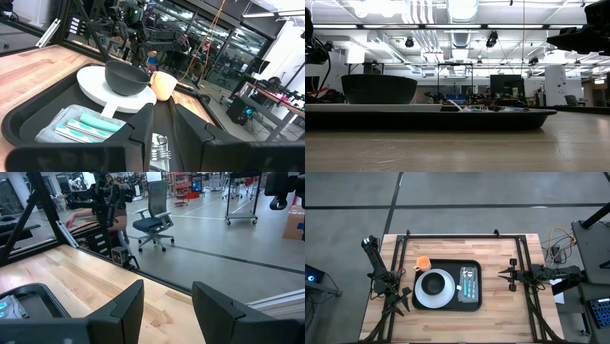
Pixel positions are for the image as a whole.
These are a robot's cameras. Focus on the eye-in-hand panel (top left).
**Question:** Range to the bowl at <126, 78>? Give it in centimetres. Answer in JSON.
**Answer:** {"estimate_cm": 43.1}

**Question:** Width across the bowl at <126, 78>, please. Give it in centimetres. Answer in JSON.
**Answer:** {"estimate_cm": 12.5}

